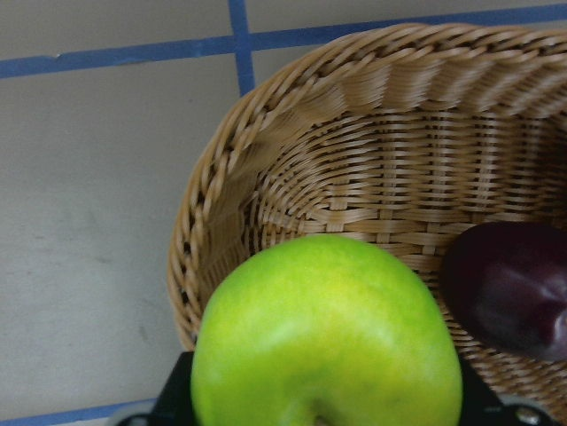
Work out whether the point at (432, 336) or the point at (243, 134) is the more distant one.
The point at (243, 134) sits farther back.

